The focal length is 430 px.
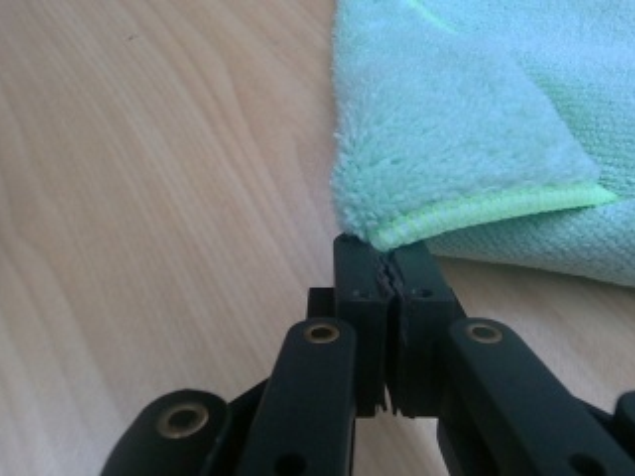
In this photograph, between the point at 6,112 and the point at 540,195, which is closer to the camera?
the point at 540,195

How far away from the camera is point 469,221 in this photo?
0.331 feet

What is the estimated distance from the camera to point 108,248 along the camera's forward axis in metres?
0.17

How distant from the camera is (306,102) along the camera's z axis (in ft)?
0.61

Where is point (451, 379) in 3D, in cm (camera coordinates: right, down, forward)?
(2.2, 2.3, 7.0)

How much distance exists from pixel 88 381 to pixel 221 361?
4.6 cm

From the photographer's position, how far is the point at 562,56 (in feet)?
0.53

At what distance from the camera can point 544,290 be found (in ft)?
0.44

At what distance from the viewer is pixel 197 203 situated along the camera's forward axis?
6.76 inches

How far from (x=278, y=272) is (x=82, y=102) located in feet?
0.45

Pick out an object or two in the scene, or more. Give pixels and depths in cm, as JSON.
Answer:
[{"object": "mint-green microfibre cloth", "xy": [554, 119], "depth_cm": 12.7}]

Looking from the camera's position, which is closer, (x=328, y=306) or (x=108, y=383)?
(x=328, y=306)

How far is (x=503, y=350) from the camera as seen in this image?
6.6cm

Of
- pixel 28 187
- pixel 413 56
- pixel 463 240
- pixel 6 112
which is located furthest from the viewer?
pixel 6 112

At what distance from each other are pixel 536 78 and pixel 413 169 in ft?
0.28

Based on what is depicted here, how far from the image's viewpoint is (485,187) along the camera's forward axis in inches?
4.07

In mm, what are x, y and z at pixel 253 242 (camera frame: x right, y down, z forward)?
(-23, 2, 160)

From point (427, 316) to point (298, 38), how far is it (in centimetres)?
17.2
